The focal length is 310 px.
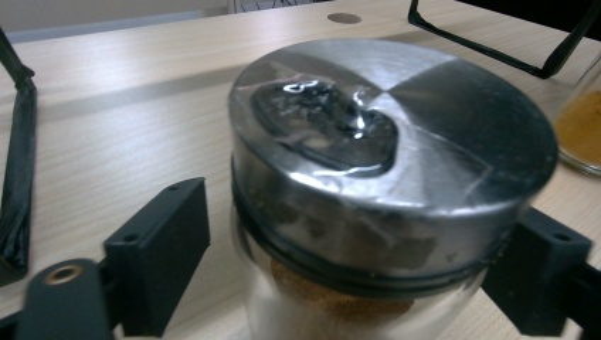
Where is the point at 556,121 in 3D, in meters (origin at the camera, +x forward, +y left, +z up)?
(0.215, -0.180, 0.035)

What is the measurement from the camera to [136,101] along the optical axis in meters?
0.26

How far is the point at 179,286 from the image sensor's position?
3.07 inches

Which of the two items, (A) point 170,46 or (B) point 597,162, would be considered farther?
(A) point 170,46

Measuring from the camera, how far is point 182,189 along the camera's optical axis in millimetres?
86

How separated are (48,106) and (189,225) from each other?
248 millimetres

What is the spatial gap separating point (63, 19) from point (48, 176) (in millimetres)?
1508

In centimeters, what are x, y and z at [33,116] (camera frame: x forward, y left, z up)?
(23.3, 20.4, 4.1)

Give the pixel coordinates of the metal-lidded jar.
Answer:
(383,191)

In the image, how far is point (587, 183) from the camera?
0.21 meters

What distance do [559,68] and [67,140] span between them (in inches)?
17.74

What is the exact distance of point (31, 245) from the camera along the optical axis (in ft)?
0.51

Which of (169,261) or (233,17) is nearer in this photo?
(169,261)

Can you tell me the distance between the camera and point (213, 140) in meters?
0.23

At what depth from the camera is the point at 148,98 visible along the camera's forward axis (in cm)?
26.4

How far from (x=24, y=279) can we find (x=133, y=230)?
0.12 meters

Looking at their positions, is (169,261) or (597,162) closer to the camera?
(169,261)

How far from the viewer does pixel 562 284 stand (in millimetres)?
69
